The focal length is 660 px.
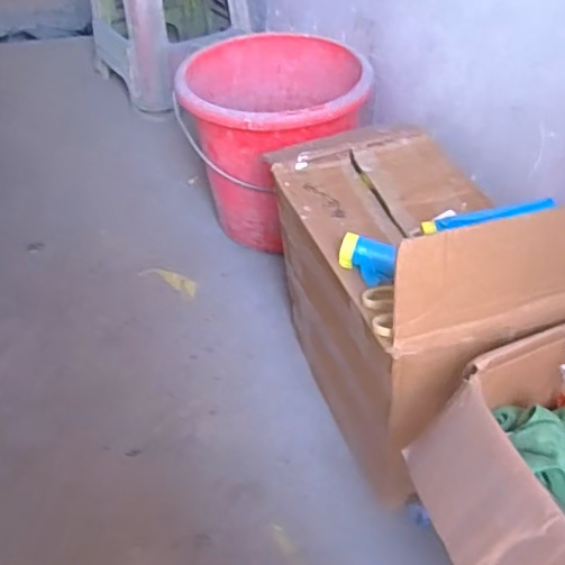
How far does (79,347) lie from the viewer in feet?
3.99

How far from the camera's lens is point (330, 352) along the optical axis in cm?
100.8

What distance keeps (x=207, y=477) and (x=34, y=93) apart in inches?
55.38

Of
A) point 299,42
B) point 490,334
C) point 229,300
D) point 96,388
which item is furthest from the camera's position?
point 299,42

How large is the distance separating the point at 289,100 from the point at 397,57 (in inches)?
11.21

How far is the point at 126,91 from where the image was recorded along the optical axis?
6.378ft

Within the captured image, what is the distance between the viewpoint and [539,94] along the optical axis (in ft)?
3.11

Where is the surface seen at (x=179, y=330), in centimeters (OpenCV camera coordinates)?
(-19.0, 9.0, 123.6)

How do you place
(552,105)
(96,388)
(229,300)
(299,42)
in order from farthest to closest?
(299,42), (229,300), (96,388), (552,105)

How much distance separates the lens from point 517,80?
991 millimetres

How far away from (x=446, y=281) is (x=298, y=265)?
14.50 inches

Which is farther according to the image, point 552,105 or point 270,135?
point 270,135

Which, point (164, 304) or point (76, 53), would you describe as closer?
point (164, 304)

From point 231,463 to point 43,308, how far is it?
20.90 inches

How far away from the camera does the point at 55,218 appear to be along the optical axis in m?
1.54

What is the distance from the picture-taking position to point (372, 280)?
31.50 inches

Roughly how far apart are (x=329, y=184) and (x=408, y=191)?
0.12m

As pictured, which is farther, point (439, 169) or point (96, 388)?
point (96, 388)

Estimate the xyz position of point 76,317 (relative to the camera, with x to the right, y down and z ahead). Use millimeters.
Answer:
(-389, 67, 1283)

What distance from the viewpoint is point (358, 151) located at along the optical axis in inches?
39.40

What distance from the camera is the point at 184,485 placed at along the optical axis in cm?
97.4

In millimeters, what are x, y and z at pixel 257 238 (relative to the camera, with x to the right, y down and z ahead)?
(-48, -90, 1353)

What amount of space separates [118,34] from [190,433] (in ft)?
4.37
